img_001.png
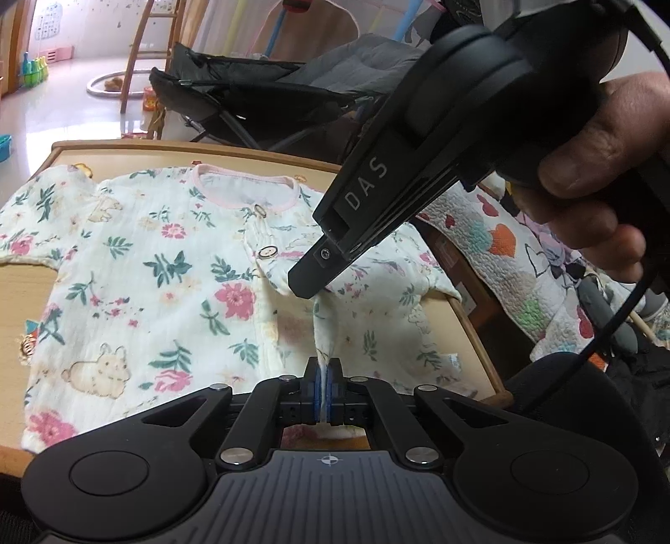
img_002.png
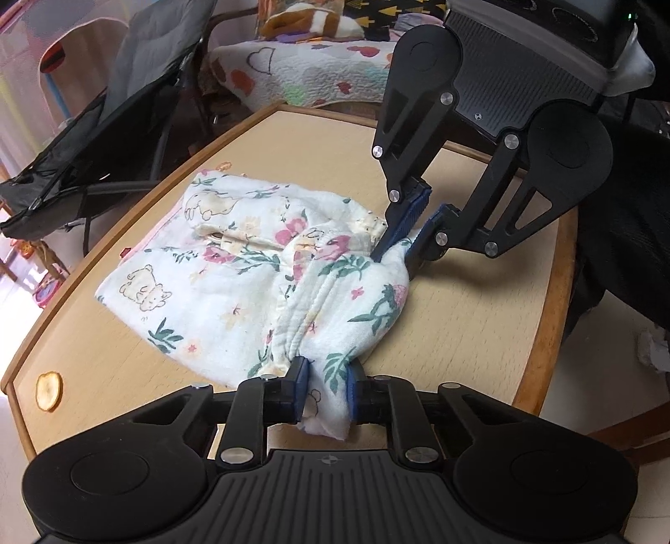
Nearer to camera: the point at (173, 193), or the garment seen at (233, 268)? the garment seen at (233, 268)
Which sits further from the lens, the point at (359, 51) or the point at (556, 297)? the point at (359, 51)
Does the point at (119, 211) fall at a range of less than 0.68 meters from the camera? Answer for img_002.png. no
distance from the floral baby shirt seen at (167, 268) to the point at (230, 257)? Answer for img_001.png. about 0.055 meters
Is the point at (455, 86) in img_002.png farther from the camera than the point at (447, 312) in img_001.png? no
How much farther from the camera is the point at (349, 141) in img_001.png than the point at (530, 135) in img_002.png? 1.250 meters
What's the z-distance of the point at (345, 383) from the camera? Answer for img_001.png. about 0.113 meters
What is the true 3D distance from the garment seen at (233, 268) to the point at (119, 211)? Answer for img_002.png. about 1.163 meters
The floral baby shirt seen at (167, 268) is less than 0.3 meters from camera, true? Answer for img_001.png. yes
